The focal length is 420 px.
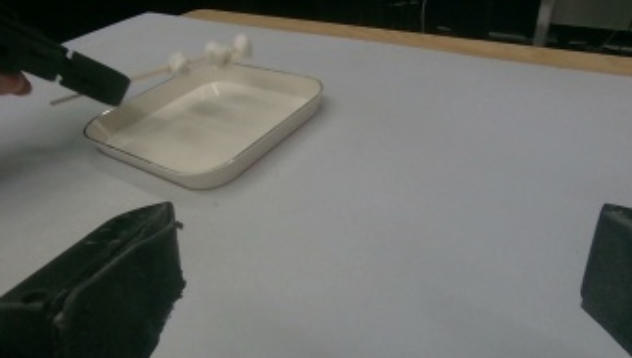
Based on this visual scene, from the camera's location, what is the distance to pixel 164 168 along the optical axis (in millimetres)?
272

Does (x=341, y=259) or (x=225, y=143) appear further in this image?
(x=225, y=143)

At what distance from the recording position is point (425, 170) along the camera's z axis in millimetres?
265

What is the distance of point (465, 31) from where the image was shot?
176.5 centimetres

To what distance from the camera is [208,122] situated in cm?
34.8

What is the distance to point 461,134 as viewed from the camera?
0.294 m

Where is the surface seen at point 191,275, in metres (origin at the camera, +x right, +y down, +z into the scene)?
(-0.065, 0.051, 0.219)

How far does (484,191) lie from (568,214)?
4.6cm

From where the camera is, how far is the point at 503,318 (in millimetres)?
174

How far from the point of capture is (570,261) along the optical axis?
0.633ft

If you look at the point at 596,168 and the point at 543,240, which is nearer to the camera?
the point at 543,240

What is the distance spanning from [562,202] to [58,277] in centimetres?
24.2

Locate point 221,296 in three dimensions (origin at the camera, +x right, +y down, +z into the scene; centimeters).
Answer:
(-4.6, 5.8, 20.5)

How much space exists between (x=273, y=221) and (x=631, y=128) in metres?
0.251

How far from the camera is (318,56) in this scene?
1.466ft
